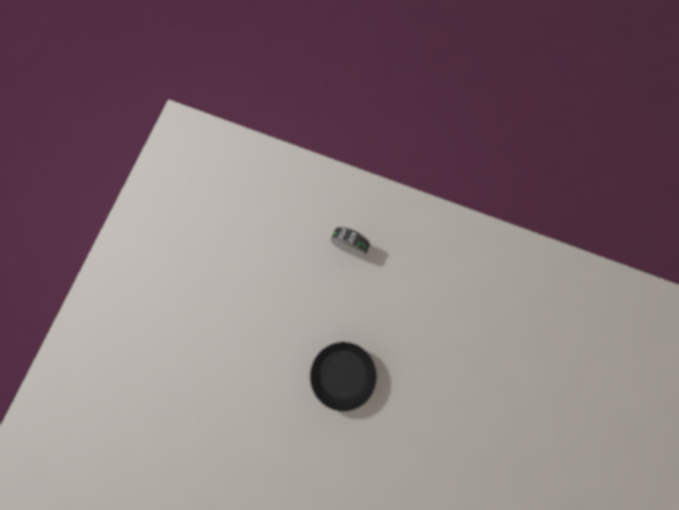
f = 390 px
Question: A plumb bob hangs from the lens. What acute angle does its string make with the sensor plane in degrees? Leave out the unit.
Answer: 79

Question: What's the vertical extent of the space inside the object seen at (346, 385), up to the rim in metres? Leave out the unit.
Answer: 0.04

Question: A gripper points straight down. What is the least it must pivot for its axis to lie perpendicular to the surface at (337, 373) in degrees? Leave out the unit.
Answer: 0

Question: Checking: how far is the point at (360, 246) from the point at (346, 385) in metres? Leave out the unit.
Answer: 0.30

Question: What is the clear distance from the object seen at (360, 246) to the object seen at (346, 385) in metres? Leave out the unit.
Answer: 0.18

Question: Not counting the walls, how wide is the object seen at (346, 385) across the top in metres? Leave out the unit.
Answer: 0.13

